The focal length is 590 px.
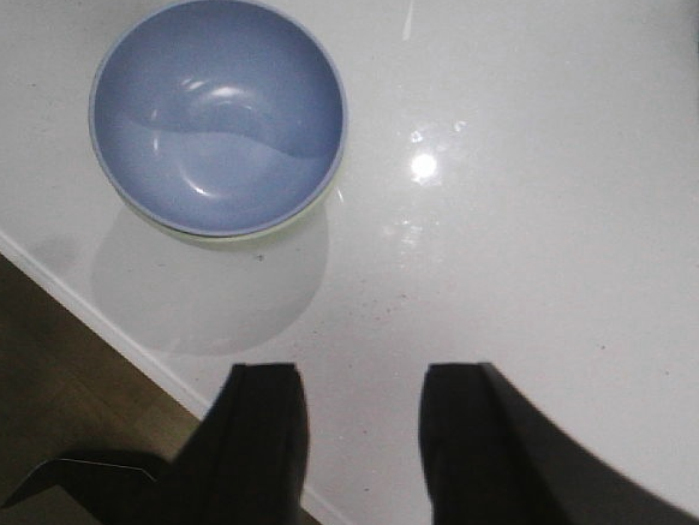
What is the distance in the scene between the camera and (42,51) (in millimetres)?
420

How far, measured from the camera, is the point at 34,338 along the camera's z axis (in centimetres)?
112.9

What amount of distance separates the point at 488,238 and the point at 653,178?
0.400 feet

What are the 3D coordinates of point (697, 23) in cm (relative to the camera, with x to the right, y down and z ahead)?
(26.2, -18.0, 44.6)

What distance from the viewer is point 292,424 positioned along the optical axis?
0.10 m

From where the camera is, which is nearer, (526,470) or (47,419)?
(526,470)

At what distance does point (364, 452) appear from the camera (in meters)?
0.32

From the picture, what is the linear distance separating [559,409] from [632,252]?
0.11 metres

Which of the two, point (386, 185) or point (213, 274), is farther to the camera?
point (386, 185)

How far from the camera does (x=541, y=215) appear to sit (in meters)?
0.38

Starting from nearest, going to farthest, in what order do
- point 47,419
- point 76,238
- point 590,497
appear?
point 590,497
point 76,238
point 47,419

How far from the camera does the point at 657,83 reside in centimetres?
42.2

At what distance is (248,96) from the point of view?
37.1cm

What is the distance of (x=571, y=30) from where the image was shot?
1.442 feet

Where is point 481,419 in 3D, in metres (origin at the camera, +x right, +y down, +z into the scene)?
(0.021, 0.025, 0.096)

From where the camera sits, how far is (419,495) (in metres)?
0.32

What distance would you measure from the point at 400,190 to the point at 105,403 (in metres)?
0.90

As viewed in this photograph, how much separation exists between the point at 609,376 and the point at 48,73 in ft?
1.36

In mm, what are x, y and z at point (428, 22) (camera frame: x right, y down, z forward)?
(59, -179, 440)

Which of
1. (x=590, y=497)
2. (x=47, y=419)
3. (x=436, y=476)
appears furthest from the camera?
(x=47, y=419)

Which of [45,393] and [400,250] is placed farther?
[45,393]

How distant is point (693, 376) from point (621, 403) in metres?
0.05

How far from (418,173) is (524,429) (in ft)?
1.03
